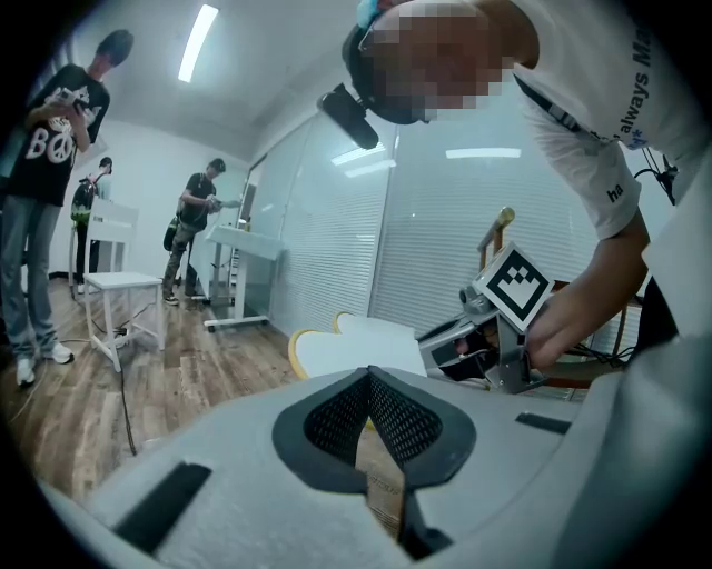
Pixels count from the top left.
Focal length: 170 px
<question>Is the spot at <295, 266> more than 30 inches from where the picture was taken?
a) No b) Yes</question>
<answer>b</answer>
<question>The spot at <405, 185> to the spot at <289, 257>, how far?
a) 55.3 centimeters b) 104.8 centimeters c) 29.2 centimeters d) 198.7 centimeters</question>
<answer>b</answer>
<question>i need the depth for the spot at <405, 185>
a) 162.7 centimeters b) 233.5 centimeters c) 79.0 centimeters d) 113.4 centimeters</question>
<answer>c</answer>
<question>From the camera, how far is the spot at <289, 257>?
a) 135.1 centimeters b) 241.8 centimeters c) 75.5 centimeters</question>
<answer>a</answer>
